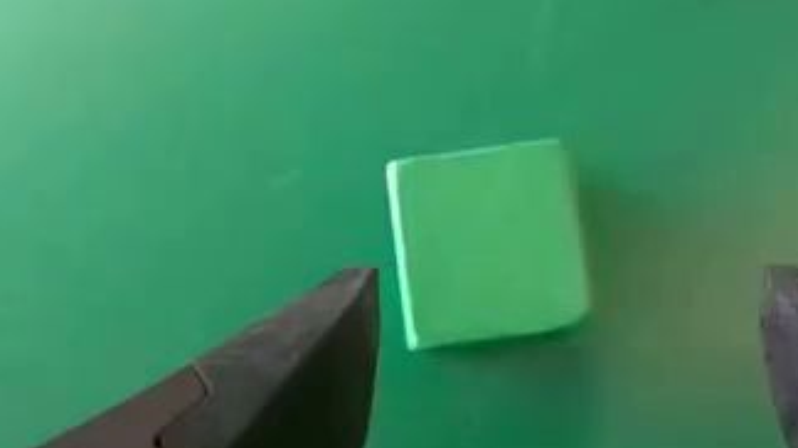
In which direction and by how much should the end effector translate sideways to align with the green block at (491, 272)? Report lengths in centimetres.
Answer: 1.2cm to the left
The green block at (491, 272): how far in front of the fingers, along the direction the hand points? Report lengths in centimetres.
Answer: 1.3cm
